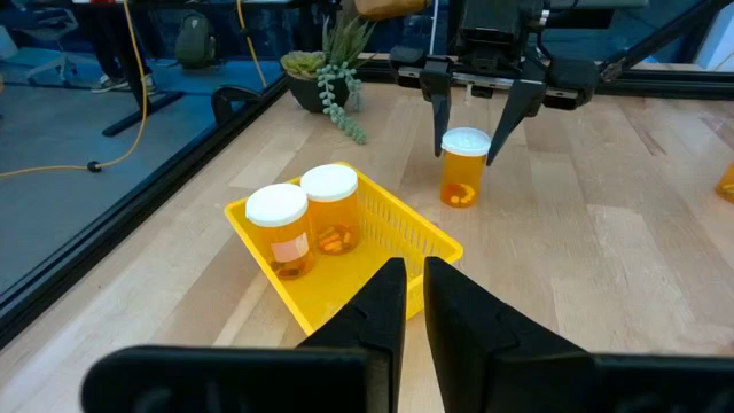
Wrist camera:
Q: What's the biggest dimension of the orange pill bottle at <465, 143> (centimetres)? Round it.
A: It's about 8 cm long.
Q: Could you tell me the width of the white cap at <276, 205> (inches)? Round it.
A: Approximately 2 in.
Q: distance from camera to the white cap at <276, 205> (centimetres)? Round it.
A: 27 cm or so.
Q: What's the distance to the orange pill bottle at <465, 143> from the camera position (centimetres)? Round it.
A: Depth: 34 cm.
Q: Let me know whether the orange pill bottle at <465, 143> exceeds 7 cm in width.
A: no
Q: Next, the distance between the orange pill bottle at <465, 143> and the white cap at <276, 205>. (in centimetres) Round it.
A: Approximately 18 cm.
